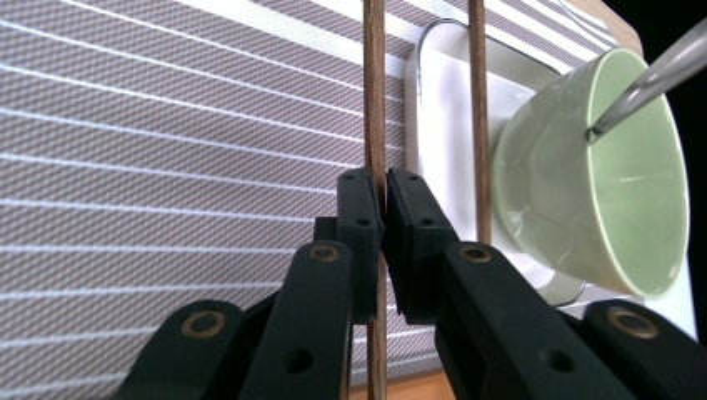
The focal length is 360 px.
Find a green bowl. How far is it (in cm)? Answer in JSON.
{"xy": [582, 184], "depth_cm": 14.3}
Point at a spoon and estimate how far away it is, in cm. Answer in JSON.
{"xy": [659, 70], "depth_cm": 8.8}
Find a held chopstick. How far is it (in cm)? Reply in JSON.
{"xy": [374, 100], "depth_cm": 11.3}
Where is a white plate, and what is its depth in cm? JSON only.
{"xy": [446, 124], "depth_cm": 19.6}
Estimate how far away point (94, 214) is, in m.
0.109
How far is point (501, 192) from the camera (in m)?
0.189
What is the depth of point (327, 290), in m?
0.062
